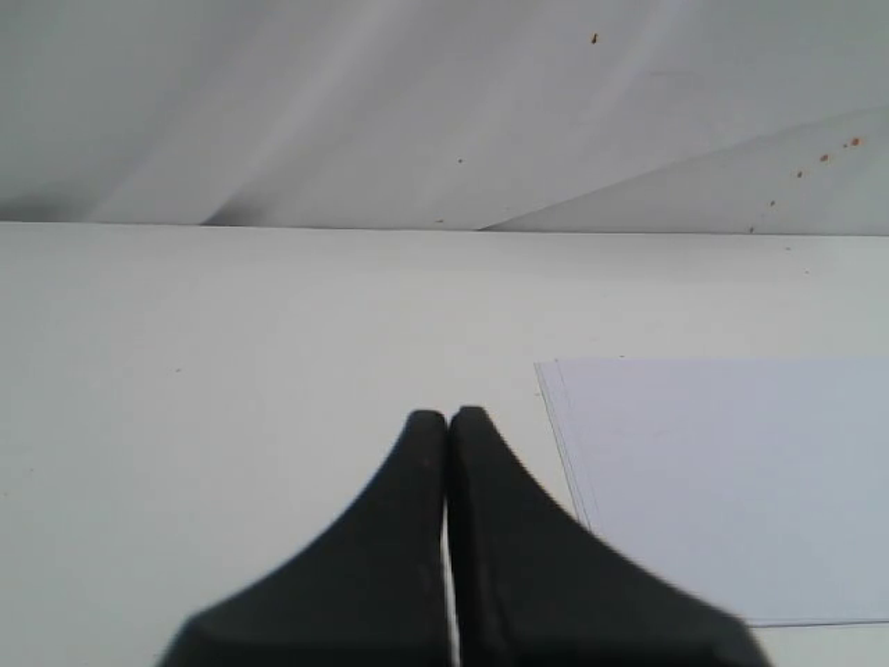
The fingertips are 7.9 in off the work surface.
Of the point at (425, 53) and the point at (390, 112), the point at (425, 53) is higher.
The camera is 11.3 in above the work surface.
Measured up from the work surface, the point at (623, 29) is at 7.8 in.
